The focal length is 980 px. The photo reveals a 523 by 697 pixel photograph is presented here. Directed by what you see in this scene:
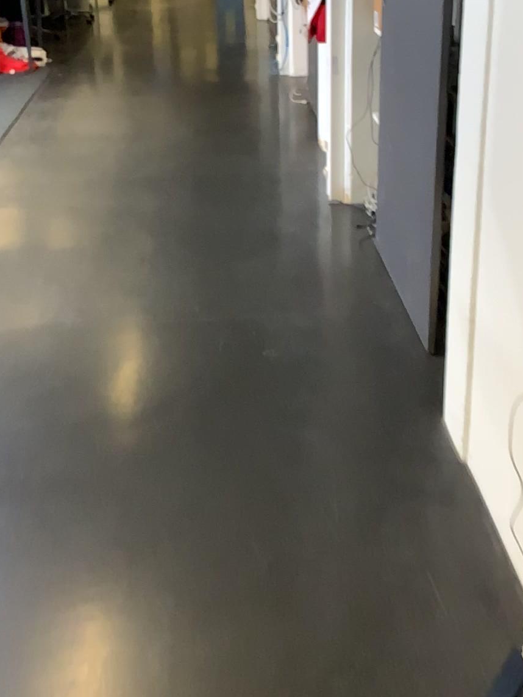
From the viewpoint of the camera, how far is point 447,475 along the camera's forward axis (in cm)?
269

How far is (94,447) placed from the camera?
113 inches

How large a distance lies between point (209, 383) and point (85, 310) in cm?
75

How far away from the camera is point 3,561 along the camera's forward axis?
2.42 meters

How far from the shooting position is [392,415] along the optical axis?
117 inches

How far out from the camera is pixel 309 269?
4000 mm

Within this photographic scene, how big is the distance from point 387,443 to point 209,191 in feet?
7.92

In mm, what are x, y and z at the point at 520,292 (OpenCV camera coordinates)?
(570, -124, 2160)

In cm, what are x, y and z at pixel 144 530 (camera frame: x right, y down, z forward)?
(-29, 46, 253)

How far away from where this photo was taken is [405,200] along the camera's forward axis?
11.1ft

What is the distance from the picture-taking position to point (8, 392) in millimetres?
3153

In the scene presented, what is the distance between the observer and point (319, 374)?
3220 millimetres

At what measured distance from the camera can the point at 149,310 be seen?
3679 millimetres

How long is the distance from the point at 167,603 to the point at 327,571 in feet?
1.25

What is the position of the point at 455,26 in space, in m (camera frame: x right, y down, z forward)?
(0.55, -0.91, 2.72)
